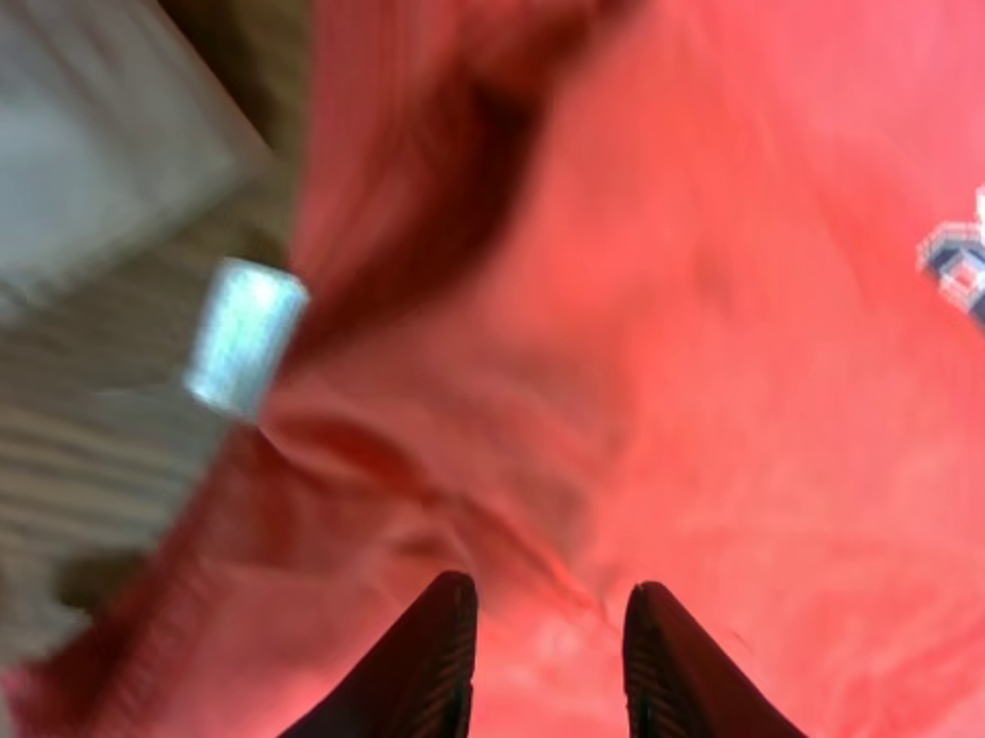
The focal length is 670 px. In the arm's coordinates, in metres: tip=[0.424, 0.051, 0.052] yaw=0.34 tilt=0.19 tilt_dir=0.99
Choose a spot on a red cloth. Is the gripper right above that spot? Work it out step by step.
Red cloth: pixel (638, 377)
Where the gripper would land: (515, 435)
Gap right in the picture ≈ 0.027 m
Gap up in the picture ≈ 0.012 m
Picture right, in the arm's axes = (cos(yaw), sin(yaw)) = (cos(0.34), sin(0.34)) = (0.943, 0.333)
Picture up, in the arm's axes = (-sin(yaw), cos(yaw)) = (-0.333, 0.943)
Move = gap right · picture right + gap up · picture up = 0.027 · (0.943, 0.333) + 0.012 · (-0.333, 0.943) = (0.021, 0.020) m
Target = tip + move = (0.424, 0.051) + (0.021, 0.020) = (0.445, 0.071) m
Length of the move = √(0.021² + 0.020²) = 0.029 m
Lined up (within 0.02 m)? 0.029 ≥ 0.02, so no
